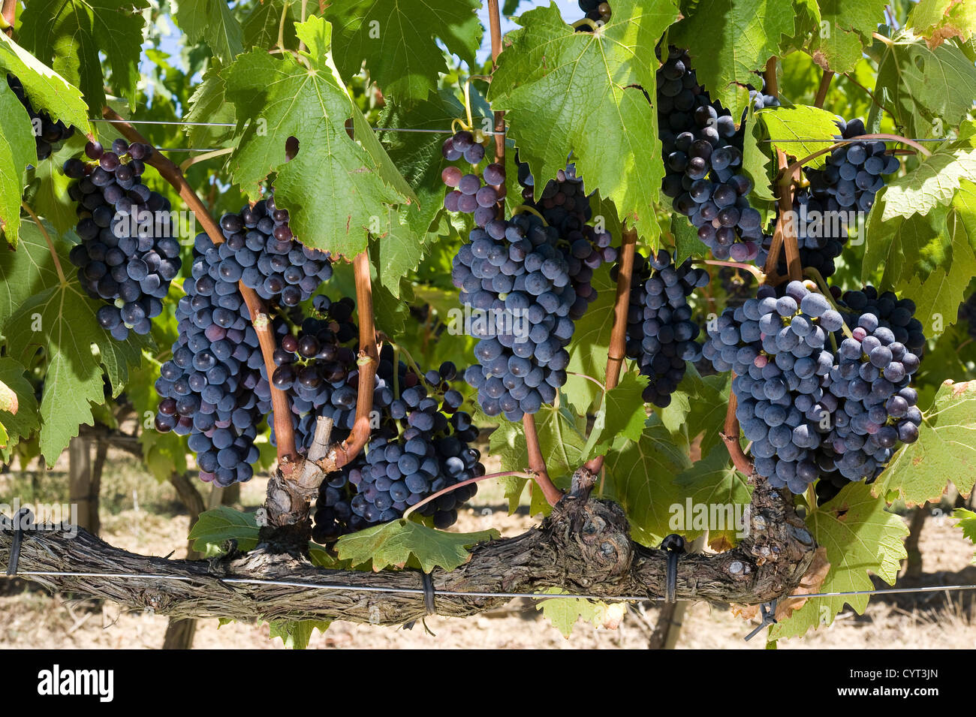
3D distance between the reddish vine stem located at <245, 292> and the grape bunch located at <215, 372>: 6.5cm
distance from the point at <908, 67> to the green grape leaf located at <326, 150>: 43.4cm
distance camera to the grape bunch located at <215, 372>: 92.5cm
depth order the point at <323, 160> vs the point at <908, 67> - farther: The point at <908, 67>
